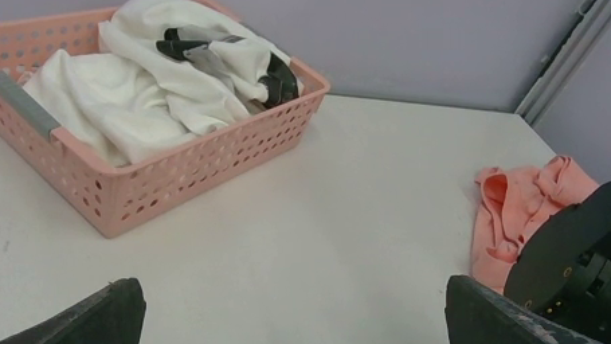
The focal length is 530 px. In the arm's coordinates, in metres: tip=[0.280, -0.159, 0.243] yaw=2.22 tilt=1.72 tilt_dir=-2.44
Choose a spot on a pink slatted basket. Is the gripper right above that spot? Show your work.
Pink slatted basket: pixel (118, 198)
Spot straight below the gripper: below the picture
Error right in the picture ≈ -0.085 m
Error up in the picture ≈ 0.212 m
Picture right, in the arm's axes = (cos(yaw), sin(yaw)) = (cos(2.22), sin(2.22)) = (-0.605, 0.797)
Picture up, in the arm's axes = (-sin(yaw), cos(yaw)) = (-0.797, -0.605)
Move = error right × picture right + error up × picture up = -0.085 × (-0.605, 0.797) + 0.212 × (-0.797, -0.605) = (-0.118, -0.196) m
Target = tip + move = (0.280, -0.159) + (-0.118, -0.196) = (0.162, -0.355) m
Length of the move = √((-0.118)² + (-0.196)²) = 0.229 m
Lined up (within 0.02 m)? 0.229 ≥ 0.02, so no
